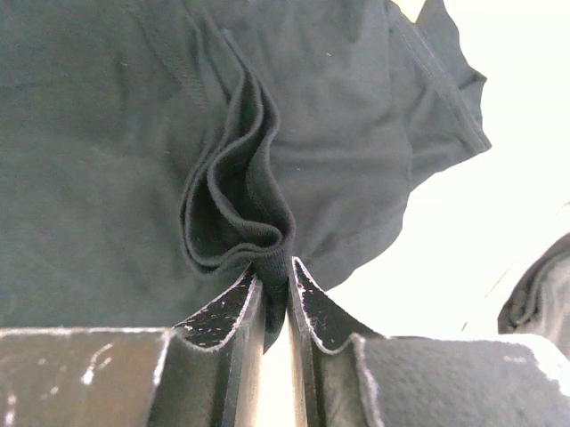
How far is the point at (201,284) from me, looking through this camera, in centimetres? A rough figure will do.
Approximately 18 cm
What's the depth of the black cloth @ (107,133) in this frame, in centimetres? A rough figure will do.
Approximately 15 cm
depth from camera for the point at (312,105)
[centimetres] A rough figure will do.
Approximately 19 cm
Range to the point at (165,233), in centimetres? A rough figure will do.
Approximately 17 cm
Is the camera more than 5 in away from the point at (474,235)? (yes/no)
Yes
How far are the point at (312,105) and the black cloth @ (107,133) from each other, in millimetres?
Approximately 102 mm
